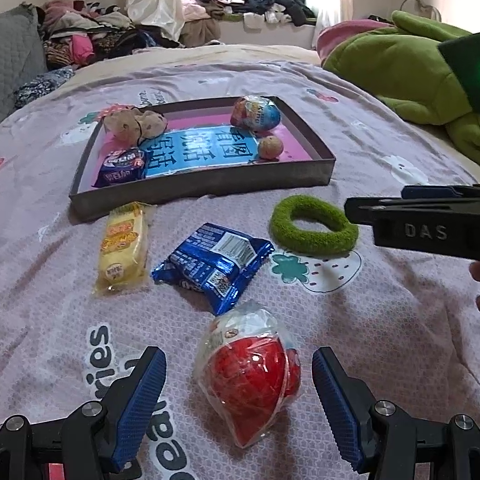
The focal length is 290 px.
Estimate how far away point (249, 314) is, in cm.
14.3
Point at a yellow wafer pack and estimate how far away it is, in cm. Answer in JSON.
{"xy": [121, 248], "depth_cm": 21.4}
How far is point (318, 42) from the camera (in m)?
0.662
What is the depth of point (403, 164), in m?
0.356
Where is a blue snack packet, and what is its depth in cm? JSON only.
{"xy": [213, 264], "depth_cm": 19.8}
